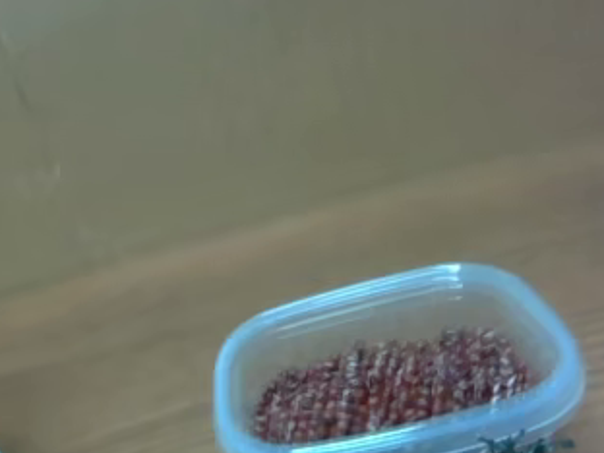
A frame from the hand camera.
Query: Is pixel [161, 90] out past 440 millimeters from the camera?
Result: Yep.
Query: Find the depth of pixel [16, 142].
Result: 572 millimeters.
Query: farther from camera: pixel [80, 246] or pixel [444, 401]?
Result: Pixel [80, 246].
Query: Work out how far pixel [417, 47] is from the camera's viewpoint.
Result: 594 millimeters.
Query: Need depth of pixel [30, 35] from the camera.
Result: 537 millimeters.
